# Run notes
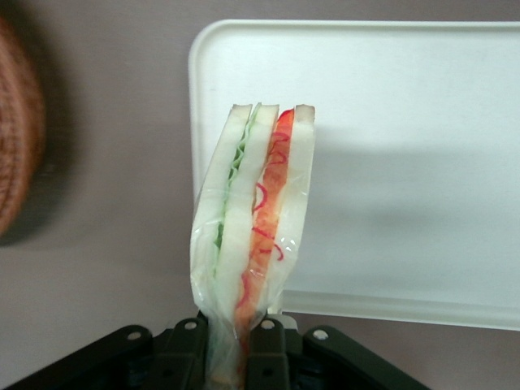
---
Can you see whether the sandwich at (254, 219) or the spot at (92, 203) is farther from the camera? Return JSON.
{"value": "spot at (92, 203)"}
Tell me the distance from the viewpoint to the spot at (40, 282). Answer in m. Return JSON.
{"value_m": 0.359}
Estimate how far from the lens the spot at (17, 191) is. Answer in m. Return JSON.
{"value_m": 0.255}
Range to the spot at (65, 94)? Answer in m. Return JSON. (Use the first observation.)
{"value_m": 0.285}
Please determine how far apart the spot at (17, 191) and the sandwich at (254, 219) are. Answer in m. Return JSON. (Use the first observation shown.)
{"value_m": 0.234}
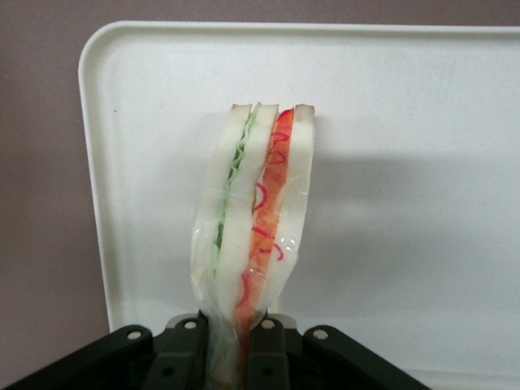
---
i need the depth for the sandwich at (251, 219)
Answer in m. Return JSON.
{"value_m": 0.131}
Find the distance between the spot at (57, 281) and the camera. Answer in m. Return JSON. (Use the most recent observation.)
{"value_m": 0.254}
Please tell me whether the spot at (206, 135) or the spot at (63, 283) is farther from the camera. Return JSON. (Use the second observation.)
{"value": "spot at (63, 283)"}
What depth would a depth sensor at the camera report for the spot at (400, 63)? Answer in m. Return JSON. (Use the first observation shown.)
{"value_m": 0.251}
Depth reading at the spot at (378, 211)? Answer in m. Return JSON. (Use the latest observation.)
{"value_m": 0.220}
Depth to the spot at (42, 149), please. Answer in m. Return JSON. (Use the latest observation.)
{"value_m": 0.225}
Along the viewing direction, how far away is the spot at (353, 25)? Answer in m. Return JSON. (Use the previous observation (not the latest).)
{"value_m": 0.245}
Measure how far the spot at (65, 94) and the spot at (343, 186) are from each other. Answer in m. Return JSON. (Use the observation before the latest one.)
{"value_m": 0.266}
